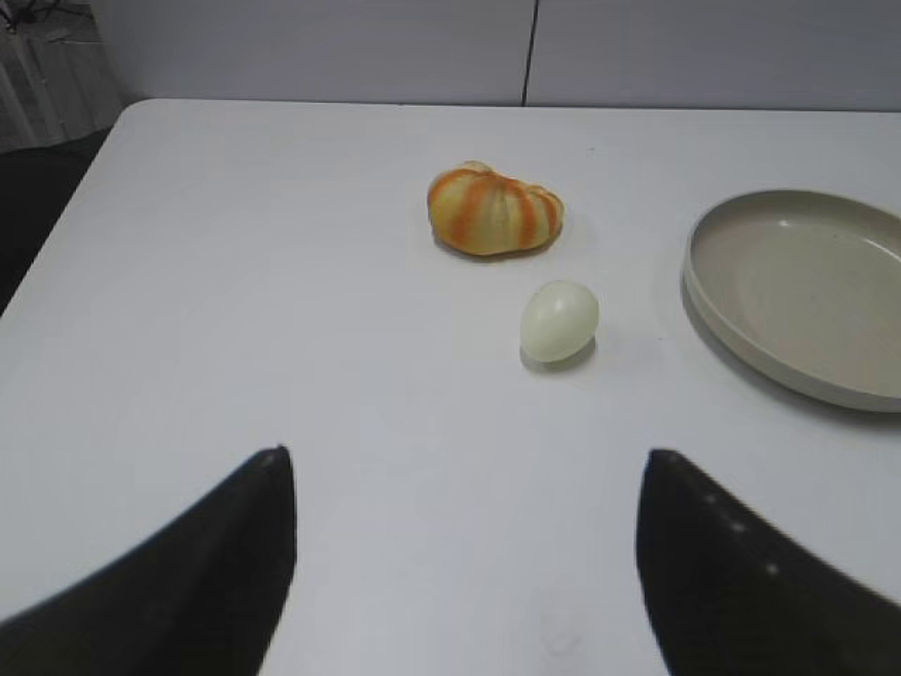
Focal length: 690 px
Teleop here, how wide is the egg so I can set the jaws, in inches? A rough figure will do. Return JSON.
Answer: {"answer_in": 2}
